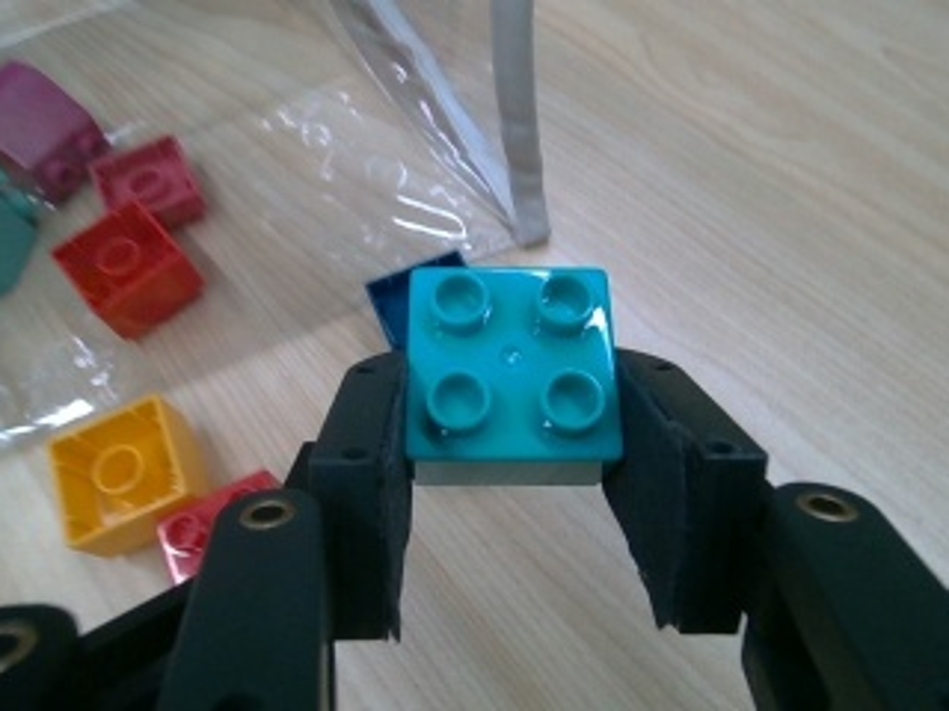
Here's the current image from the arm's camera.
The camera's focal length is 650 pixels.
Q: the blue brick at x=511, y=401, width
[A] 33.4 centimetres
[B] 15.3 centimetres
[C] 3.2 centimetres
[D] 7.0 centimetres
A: [C]
